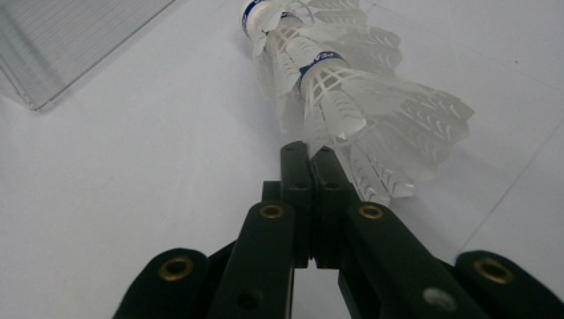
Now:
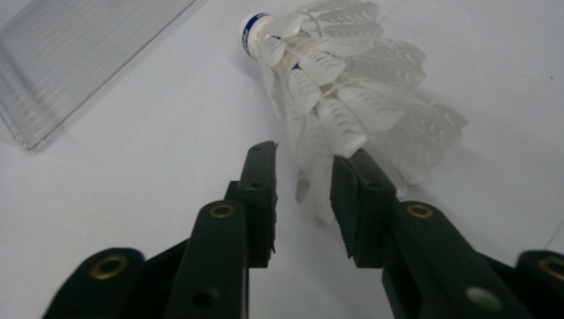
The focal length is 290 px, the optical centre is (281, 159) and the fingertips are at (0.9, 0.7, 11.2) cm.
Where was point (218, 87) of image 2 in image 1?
[219, 61]
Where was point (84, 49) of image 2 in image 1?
[91, 19]
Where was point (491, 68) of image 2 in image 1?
[467, 53]
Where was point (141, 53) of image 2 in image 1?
[147, 26]
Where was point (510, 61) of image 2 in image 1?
[483, 48]
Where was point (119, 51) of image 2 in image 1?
[125, 22]
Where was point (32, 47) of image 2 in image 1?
[39, 15]
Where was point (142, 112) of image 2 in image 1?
[147, 80]
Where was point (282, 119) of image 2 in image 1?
[271, 98]
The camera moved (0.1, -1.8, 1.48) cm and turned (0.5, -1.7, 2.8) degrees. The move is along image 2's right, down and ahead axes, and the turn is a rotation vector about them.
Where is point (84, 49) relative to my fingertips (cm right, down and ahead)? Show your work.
Same point in image 1: (91, 19)
Lens distortion: small, but the parallax is too slight for a reliable depth
Depth: about 22.1 cm
Right of the camera: about -15.2 cm
Down from the camera: about -8.4 cm
Offset = (right, down, depth) - fingertips = (-15.2, -8.4, 22.1) - (0.9, 0.7, 11.2) = (-16.1, -9.1, 10.9) cm
Would closing now pinch that exact spot? no
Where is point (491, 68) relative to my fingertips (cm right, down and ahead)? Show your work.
Same point in image 1: (467, 53)
Lens distortion: small
Corrected for the turn = (467, 53) rotated by (-0.5, 1.7, -2.8) degrees = (473, 45)
Disparity in y = 45 - 68 = -23 px
Pixels from centre = 45 - 159 = -114 px
Depth = (focal length * move down - pixels from centre * move ahead) / disparity = (290 * (-1.8) - (-114) * 1.48) / (-23) = (-522 - (-168.72)) / (-23) = -353.28 / (-23) = 15.4 cm
Right of the camera: about 11.3 cm
Down from the camera: about -4.9 cm
Offset = (right, down, depth) - fingertips = (11.3, -4.9, 15.4) - (0.9, 0.7, 11.2) = (10.4, -5.6, 4.2) cm
Would closing now pinch that exact spot? no
